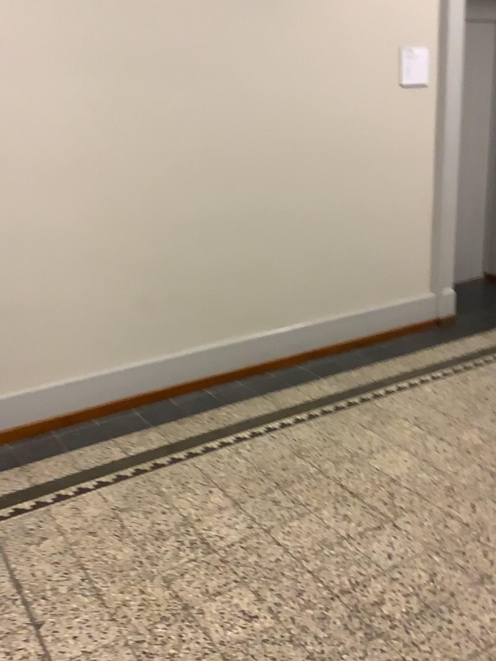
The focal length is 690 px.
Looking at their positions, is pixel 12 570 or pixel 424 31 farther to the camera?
pixel 424 31

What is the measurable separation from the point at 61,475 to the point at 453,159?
3.07 metres

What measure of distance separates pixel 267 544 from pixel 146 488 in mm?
609

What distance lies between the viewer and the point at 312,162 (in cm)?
383

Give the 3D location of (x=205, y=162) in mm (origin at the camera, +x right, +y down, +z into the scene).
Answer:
(-217, -853, 3491)

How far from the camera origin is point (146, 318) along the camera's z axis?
11.6 ft

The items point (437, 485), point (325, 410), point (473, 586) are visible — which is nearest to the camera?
point (473, 586)

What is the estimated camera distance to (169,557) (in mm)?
2360

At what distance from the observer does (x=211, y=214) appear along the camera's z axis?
359cm

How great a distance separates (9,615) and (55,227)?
5.55ft

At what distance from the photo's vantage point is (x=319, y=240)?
399 cm

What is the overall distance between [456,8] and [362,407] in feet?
8.25

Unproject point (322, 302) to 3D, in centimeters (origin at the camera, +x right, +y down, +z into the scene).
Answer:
(45, -17, 412)

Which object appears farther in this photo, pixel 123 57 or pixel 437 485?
pixel 123 57

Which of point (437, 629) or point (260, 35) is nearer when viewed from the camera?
point (437, 629)

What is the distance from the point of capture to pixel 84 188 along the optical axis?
320 centimetres

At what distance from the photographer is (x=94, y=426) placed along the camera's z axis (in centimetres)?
333

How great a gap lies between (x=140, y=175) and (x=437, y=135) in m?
1.97

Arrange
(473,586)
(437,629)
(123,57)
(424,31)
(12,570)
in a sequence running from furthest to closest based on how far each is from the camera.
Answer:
(424,31)
(123,57)
(12,570)
(473,586)
(437,629)

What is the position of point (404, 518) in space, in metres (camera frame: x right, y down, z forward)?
(0.56, 0.67, 2.51)

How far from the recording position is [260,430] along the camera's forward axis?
3.23 metres

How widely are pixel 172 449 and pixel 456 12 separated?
309 centimetres

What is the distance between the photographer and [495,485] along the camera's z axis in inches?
105
